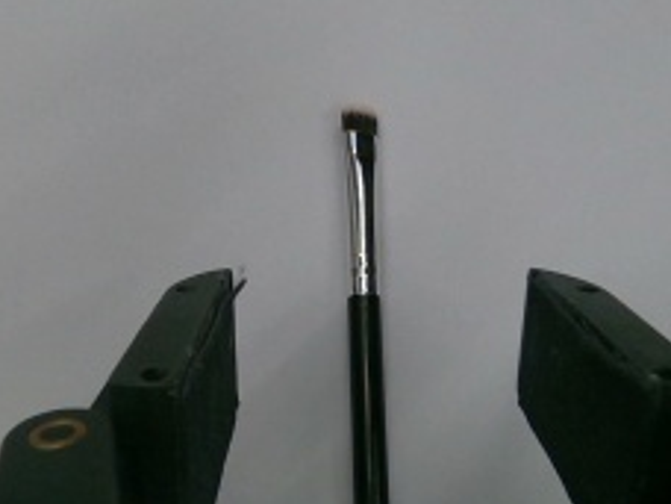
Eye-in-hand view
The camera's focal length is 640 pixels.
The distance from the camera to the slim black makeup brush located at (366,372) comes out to 14 cm.
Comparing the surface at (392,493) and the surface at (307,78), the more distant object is the surface at (307,78).
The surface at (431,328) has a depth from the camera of 14 cm.
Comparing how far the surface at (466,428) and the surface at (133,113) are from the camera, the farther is the surface at (133,113).
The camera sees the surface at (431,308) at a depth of 15 cm.
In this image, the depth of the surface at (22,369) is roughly 14 cm.
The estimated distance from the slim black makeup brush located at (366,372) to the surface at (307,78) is 8 cm.
